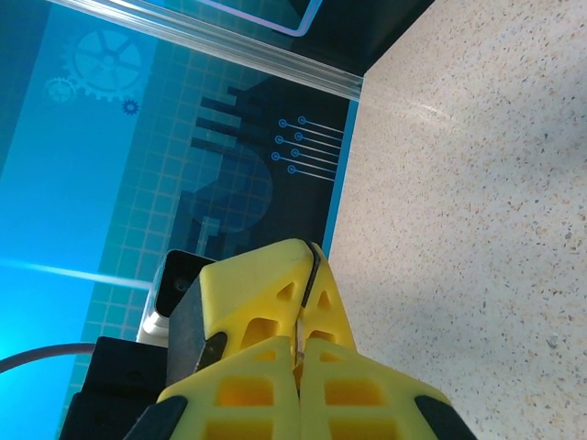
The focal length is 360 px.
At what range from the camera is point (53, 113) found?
0.646 m

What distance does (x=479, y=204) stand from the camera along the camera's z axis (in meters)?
0.329

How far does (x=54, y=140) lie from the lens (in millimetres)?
643

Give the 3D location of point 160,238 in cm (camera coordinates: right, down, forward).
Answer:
(-25.6, 2.9, 68.5)

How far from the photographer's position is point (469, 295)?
315 millimetres

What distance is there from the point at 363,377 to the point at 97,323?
0.703m

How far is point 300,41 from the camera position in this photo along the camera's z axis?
2.292ft

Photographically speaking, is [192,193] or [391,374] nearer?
[391,374]

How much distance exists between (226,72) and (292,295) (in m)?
0.723

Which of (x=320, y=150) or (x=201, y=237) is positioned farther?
(x=320, y=150)

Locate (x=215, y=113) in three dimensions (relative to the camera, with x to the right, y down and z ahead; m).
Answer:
(-0.161, -0.224, 0.724)

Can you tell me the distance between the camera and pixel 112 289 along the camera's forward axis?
0.657 metres

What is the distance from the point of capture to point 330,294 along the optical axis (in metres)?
0.112

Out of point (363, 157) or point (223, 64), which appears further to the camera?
point (223, 64)

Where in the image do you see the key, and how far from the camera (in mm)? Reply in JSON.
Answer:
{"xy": [309, 277], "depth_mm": 109}

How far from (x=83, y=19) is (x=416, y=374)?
808 millimetres

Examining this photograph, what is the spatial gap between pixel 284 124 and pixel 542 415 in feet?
2.145

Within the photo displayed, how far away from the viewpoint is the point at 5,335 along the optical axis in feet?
1.990
